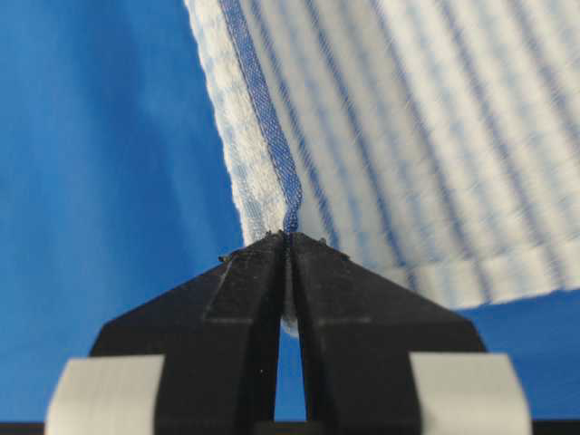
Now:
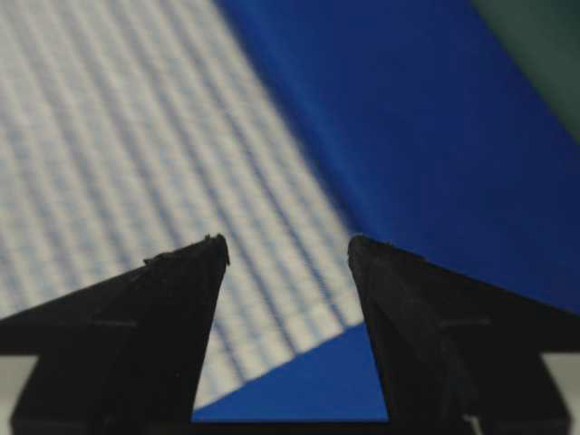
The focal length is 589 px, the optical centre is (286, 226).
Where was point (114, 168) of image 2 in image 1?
out of view
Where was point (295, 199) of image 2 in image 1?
out of view
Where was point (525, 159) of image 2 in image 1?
out of view
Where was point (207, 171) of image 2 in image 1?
out of view
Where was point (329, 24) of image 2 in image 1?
out of view
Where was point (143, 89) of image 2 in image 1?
out of view
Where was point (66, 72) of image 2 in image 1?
out of view
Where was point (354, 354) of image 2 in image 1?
out of view
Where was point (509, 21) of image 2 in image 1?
out of view
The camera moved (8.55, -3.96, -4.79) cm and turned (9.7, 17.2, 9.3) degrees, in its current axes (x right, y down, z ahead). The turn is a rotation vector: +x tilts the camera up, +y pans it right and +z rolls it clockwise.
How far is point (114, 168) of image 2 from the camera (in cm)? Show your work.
In image 1: out of view, so can't triangulate
Estimated depth: about 32.5 cm
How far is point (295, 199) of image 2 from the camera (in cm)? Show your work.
In image 1: out of view, so can't triangulate
Estimated depth: about 32.1 cm
